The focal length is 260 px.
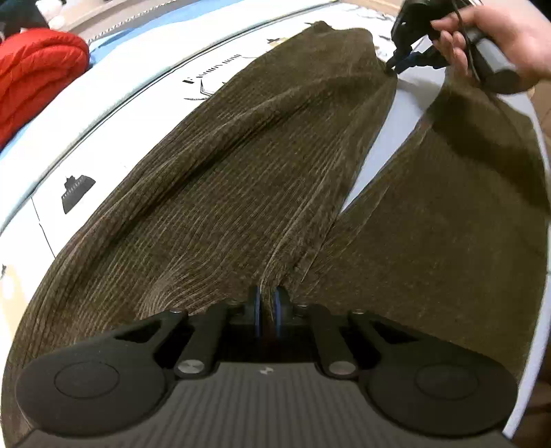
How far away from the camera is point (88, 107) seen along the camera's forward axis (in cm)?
33.7

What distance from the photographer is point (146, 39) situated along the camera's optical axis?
45.5 centimetres

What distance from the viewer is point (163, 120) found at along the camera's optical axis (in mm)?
285

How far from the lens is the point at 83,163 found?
27.0cm

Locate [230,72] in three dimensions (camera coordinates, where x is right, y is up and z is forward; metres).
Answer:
(-0.056, 0.232, 0.324)

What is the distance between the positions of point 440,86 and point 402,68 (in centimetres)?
7.3

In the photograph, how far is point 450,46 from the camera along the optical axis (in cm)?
22.4

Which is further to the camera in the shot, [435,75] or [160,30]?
[160,30]

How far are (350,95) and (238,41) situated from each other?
27.5 cm

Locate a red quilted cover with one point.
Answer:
(38, 72)

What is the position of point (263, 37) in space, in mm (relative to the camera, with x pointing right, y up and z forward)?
(-9, 360, 382)

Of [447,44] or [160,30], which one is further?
[160,30]

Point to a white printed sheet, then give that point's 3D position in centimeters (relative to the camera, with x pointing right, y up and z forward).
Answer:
[135, 129], at (-17.6, 13.1, 28.5)

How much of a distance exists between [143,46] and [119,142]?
36.6cm

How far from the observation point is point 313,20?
424mm

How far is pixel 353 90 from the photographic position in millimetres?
264

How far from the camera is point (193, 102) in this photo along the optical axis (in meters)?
0.296

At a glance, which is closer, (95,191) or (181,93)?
(95,191)

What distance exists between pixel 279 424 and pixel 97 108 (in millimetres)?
479
